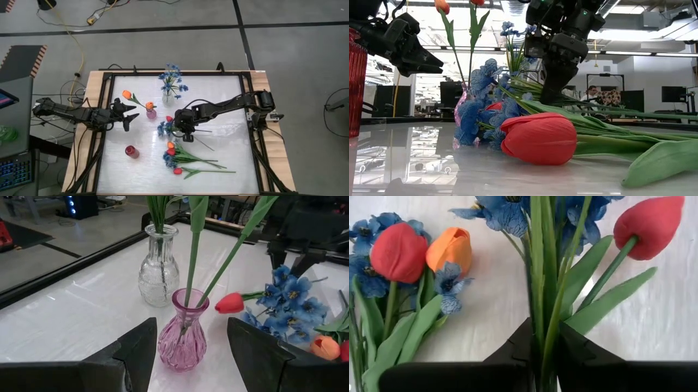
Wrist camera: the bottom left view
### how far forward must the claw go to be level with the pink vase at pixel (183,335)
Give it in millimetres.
Approx. 70 millimetres.

